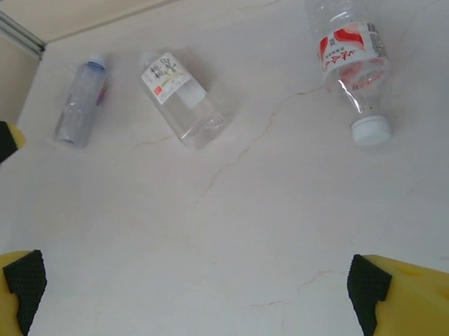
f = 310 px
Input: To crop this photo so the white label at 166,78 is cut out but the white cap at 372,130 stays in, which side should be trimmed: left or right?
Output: left
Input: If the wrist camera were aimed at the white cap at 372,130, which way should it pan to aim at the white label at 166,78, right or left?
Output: left
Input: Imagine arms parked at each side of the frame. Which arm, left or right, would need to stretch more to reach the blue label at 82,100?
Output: right
